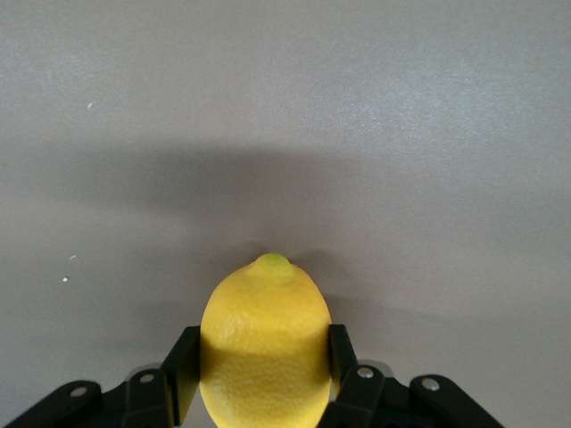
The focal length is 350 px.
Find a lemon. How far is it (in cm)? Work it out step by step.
Position in the image: (266, 320)
Edges: (201, 340), (326, 340)
Size in pixels = 326 − 201 = 125 px
Actual size ≈ 5.1 cm
Depth = focal length × actual size ÷ size in pixels = 350 × 5.1 ÷ 125 = 14.3 cm
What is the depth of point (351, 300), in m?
0.184
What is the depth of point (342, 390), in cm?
10.4
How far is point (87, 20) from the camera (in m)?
0.167
